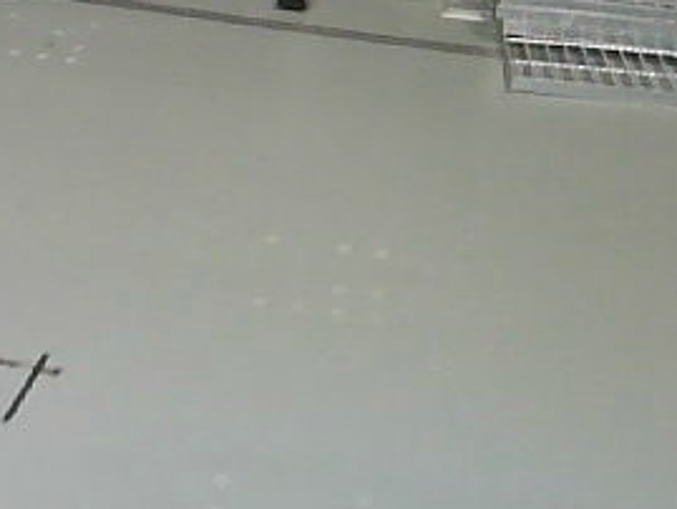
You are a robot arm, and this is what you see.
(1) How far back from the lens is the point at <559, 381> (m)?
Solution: The camera is 1.623 m from the point at <559, 381>.
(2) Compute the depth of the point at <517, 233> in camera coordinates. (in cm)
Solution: Looks like 191.4 cm.
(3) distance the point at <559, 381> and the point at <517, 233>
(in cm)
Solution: Just about 35.1 cm.
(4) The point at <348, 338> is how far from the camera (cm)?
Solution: I'd estimate 164.8 cm.
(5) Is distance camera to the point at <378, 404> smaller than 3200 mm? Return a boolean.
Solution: True
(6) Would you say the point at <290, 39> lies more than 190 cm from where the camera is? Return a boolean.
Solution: True
